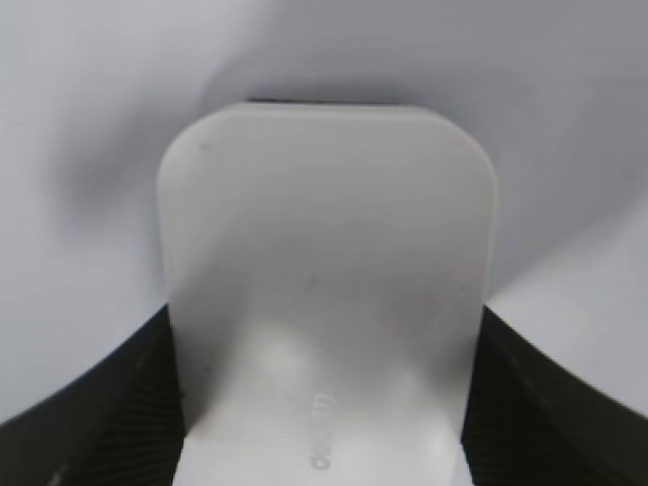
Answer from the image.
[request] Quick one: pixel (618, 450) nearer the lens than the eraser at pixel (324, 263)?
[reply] yes
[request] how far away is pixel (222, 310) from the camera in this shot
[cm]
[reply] It's about 10.0cm away.
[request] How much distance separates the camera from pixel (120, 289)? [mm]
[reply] The camera is 140mm from pixel (120, 289).
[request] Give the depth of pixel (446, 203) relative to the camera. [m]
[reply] That's 0.094m.
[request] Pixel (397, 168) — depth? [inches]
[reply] Somewhere near 3.6in.
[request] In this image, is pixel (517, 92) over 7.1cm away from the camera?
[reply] yes
